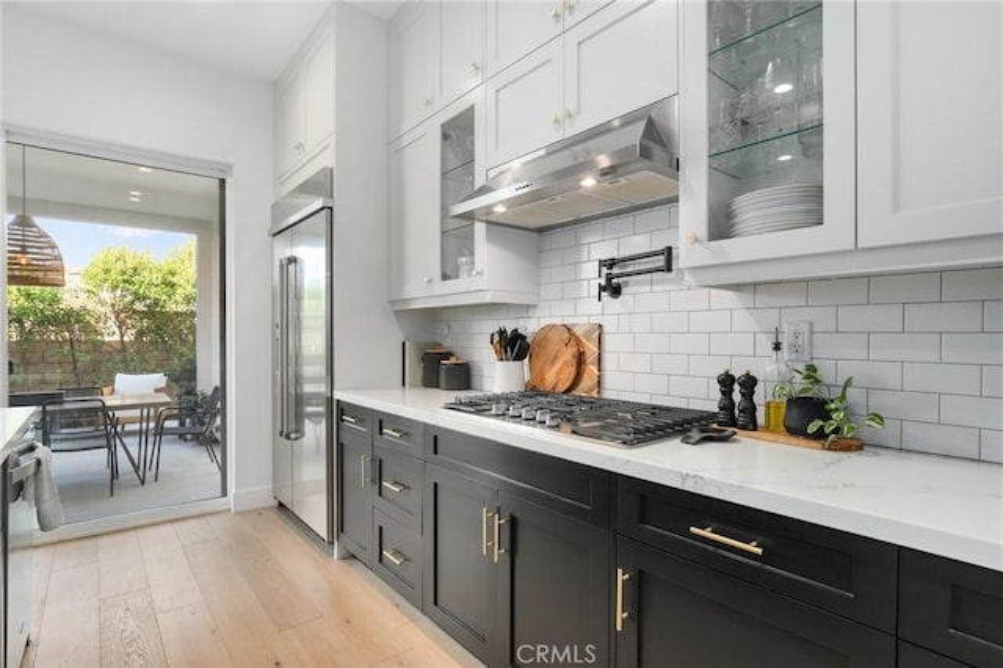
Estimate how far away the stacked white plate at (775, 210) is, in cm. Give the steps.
Opposite edges: (729, 215), (823, 203)
Real size ≈ 25.4 cm
Size in pixels = sqrt((823 - 729)^2 + (215 - 203)^2) = 95 px
Focal length ≈ 520 px
Distance = focal length * real size / size in pixels = 520 * 25.4 / 95 = 139.0 cm
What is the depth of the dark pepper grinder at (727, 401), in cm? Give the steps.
Opposite edges: (726, 369), (726, 427)
Real size ≈ 18.6 cm
Size in pixels = 427 - 369 = 58 px
Distance = focal length * real size / size in pixels = 520 * 18.6 / 58 = 166.8 cm
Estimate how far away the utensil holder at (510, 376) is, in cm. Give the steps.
Opposite edges: (493, 376), (526, 376)
Real size ≈ 16.3 cm
Size in pixels = 526 - 493 = 33 px
Distance = focal length * real size / size in pixels = 520 * 16.3 / 33 = 256.8 cm
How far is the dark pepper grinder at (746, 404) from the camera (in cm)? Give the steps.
Opposite edges: (747, 371), (747, 430)
Real size ≈ 18.7 cm
Size in pixels = 430 - 371 = 59 px
Distance = focal length * real size / size in pixels = 520 * 18.7 / 59 = 164.8 cm
